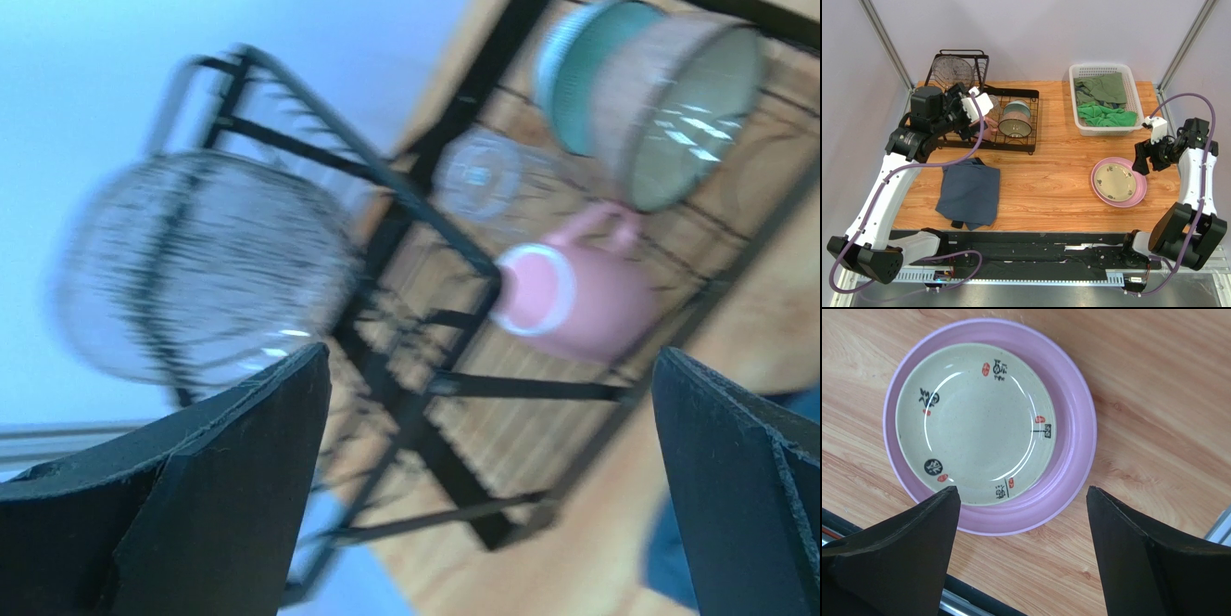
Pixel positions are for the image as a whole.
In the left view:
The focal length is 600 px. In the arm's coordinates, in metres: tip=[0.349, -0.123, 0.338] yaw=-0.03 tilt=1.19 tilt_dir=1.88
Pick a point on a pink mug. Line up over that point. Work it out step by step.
Pink mug: pixel (576, 297)
Spot straight below the gripper: (804, 390)
Offset right in the picture ≈ -0.094 m
Offset up in the picture ≈ 0.053 m
Picture right, in the arm's axes = (cos(yaw), sin(yaw)) = (cos(-0.03), sin(-0.03)) = (1.000, -0.030)
Picture up, in the arm's axes = (-sin(yaw), cos(yaw)) = (0.030, 1.000)
Move = offset right × picture right + offset up × picture up = -0.094 × (1.000, -0.030) + 0.053 × (0.030, 1.000) = (-0.092, 0.056) m
Goal = tip + move = (0.349, -0.123) + (-0.092, 0.056) = (0.257, -0.067) m
Length of the move = √((-0.092)² + 0.056²) = 0.108 m
Lined up before the move (within 0.02 m)? 0.108 ≥ 0.02, so no
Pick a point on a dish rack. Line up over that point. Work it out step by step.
Dish rack: pixel (535, 391)
Spot straight below the gripper: (804, 390)
Offset right in the picture ≈ -0.099 m
Offset up in the picture ≈ -0.003 m
Picture right, in the arm's axes = (cos(yaw), sin(yaw)) = (cos(-0.03), sin(-0.03)) = (1.000, -0.030)
Picture up, in the arm's axes = (-sin(yaw), cos(yaw)) = (0.030, 1.000)
Move = offset right × picture right + offset up × picture up = -0.099 × (1.000, -0.030) + (-0.003) × (0.030, 1.000) = (-0.099, 0.000) m
Goal = tip + move = (0.349, -0.123) + (-0.099, 0.000) = (0.250, -0.123) m
Length of the move = √((-0.099)² + 0.000²) = 0.099 m
Lined up before the move (within 0.02 m)? 0.099 ≥ 0.02, so no
